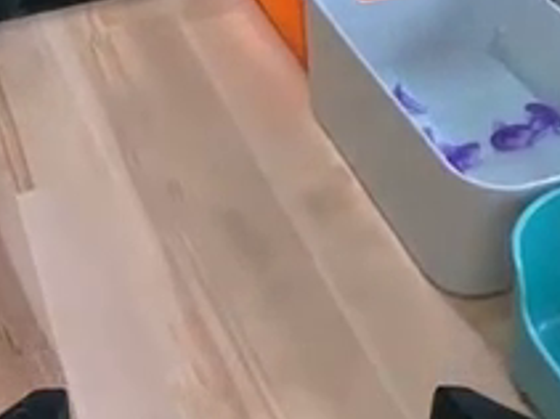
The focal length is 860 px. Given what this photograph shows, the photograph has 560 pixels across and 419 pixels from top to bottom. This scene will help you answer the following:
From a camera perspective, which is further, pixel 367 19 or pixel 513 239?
pixel 367 19

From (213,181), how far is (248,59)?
113 mm

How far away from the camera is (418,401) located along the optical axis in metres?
0.38

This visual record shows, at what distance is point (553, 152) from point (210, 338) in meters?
0.22

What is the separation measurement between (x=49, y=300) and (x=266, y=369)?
114 millimetres

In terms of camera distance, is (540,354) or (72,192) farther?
(72,192)

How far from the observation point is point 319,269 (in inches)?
17.13

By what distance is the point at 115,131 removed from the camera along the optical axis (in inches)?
19.87

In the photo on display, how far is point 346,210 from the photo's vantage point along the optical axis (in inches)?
18.27

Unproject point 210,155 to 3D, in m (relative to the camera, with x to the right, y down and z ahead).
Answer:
(-0.040, -0.031, 0.493)

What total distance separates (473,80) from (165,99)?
7.29 inches

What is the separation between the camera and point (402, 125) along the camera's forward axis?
399 millimetres

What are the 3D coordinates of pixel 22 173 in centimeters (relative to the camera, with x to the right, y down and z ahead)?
(-14.7, -2.0, 47.8)

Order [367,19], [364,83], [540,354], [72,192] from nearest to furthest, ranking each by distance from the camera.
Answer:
[540,354], [364,83], [72,192], [367,19]

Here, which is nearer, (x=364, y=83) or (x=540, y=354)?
(x=540, y=354)

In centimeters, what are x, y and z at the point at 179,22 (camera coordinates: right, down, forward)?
(-6.9, -12.5, 58.4)

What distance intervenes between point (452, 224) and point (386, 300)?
0.182 feet

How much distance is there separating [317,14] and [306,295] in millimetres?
147

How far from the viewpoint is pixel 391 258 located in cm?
44.2

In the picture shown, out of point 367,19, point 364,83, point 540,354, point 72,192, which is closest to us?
point 540,354

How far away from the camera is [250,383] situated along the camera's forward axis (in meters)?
0.39

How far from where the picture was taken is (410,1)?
0.52 metres

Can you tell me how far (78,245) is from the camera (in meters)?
0.44
